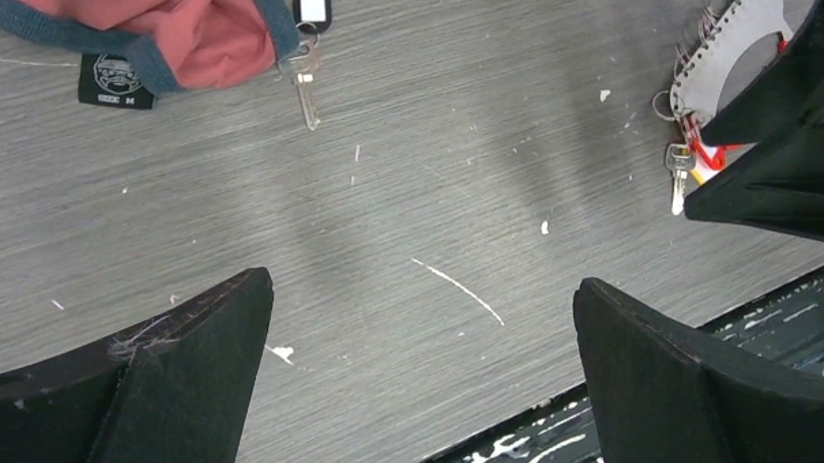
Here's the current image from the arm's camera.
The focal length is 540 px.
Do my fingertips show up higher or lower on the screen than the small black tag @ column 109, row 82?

Lower.

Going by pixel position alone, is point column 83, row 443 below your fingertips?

Yes.

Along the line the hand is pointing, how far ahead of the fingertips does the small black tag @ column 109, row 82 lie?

15.6 cm.

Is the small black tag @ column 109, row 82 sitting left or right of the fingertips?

Left.

